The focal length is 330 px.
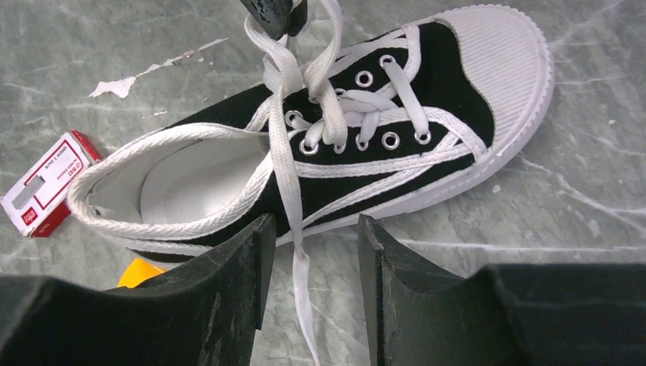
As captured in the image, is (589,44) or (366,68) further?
(589,44)

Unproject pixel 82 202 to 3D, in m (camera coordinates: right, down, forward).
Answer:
(-0.101, 0.009, 0.134)

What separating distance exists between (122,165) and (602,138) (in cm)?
25.1

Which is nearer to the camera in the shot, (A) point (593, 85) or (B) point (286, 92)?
(B) point (286, 92)

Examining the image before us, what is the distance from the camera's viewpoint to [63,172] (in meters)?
0.222

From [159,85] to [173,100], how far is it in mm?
17

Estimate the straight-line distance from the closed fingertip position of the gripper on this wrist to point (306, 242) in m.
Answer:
0.059

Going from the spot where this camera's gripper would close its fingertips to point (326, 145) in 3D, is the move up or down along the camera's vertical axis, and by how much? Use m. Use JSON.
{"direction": "up", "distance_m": 0.034}

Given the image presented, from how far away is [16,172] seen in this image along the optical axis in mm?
247

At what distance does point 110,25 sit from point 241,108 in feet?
0.616

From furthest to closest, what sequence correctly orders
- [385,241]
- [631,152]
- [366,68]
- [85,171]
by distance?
[631,152] → [366,68] → [85,171] → [385,241]

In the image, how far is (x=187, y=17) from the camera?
24.4 cm

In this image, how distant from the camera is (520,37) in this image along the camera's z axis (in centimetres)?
16.4

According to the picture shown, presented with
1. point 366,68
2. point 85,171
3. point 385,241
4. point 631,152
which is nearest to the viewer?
point 385,241

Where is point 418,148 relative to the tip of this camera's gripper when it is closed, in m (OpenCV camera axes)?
(0.049, -0.035, 0.010)

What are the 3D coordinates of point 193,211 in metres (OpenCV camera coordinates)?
(-0.072, 0.016, 0.175)

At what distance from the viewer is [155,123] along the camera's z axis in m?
0.234

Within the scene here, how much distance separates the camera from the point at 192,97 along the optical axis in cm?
23.3

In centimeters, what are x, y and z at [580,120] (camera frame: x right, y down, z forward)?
(14.7, -3.6, 19.1)

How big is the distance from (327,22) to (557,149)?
16.5cm

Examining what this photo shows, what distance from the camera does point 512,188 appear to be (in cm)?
19.1

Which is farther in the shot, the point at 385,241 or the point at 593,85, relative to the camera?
the point at 593,85

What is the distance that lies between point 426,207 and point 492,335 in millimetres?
163

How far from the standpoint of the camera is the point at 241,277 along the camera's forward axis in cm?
9.9

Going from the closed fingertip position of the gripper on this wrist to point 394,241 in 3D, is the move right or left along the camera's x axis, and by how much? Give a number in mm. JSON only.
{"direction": "right", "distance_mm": 27}

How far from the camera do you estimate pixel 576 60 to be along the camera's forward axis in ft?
0.644
